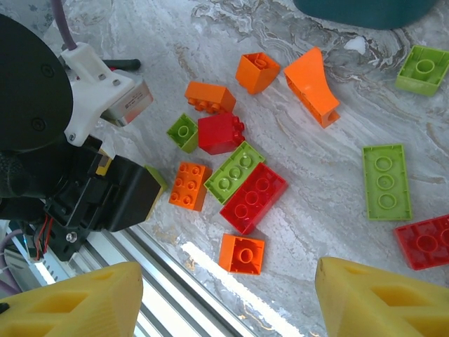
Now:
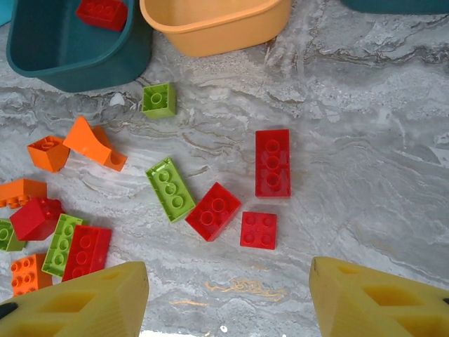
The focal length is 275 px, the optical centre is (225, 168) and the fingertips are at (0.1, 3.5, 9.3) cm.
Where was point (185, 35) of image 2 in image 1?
out of view
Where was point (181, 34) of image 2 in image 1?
out of view
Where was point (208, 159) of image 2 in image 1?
[448, 171]
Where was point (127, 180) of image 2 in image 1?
[327, 142]
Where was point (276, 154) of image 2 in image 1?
out of view
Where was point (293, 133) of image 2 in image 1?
out of view
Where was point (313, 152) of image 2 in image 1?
out of view
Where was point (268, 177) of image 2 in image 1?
out of view
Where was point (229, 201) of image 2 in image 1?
out of view
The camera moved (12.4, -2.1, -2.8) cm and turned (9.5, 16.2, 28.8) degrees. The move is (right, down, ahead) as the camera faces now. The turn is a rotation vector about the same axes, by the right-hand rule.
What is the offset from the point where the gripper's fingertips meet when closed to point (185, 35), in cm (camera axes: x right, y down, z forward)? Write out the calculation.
Match in image 1: out of view, so can't triangulate
Estimated depth ≈ 27.4 cm
Right of the camera = (x - centre x) * depth / focal length = (185 - 225) * 27.4 / 275 = -4.0 cm
Down from the camera = (y - centre y) * depth / focal length = (35 - 168) * 27.4 / 275 = -13.3 cm
Offset = (right, down, depth) - fingertips = (-4.0, -13.3, 27.4) - (0.1, 3.5, 9.3) = (-4.1, -16.8, 18.1) cm
Between the fingers? no
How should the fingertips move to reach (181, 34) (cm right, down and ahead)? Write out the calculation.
Match in image 1: out of view, so can't triangulate
Estimated depth ≈ 27.3 cm
Right of the camera ≈ -4.4 cm
Down from the camera ≈ -13.5 cm
Offset = (right, down, depth) - fingertips = (-4.4, -13.5, 27.3) - (0.1, 3.5, 9.3) = (-4.5, -17.0, 18.0) cm
Between the fingers? no
